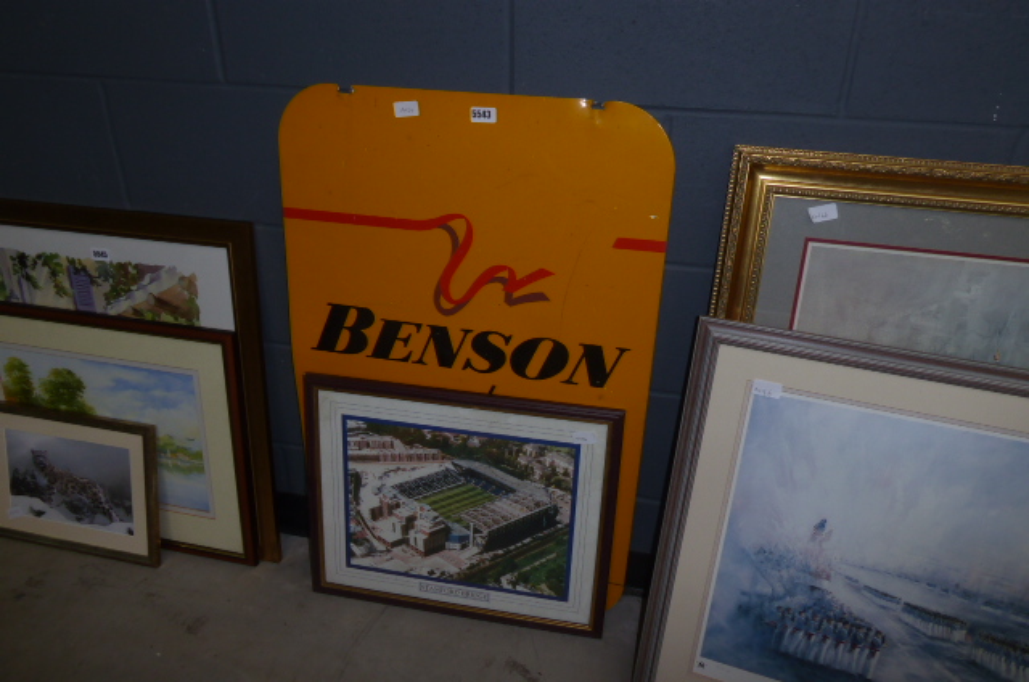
Length of the dark wood frame @ (487, 406)? -> It's 0.5 m long.
Measure the width of the yellow metal sign from the image. -> Somewhere near 0.6 m.
What's the biggest dimension of the framed aerial stadium photograph @ (462, 501)? -> Maybe 0.5 m.
What's the z-distance of the yellow metal sign from the camera? -> That's 1.4 m.
